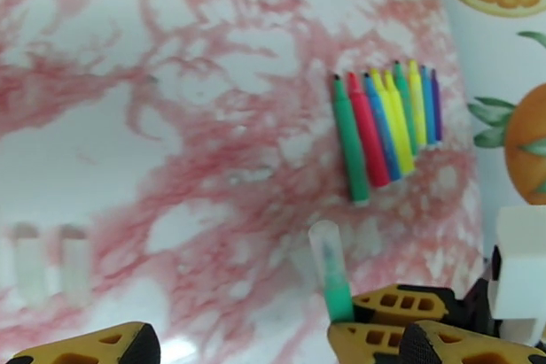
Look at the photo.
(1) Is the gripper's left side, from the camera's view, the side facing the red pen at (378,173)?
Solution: no
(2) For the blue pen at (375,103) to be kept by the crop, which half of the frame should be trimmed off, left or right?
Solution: left
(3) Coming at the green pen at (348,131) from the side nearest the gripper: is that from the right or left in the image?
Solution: left
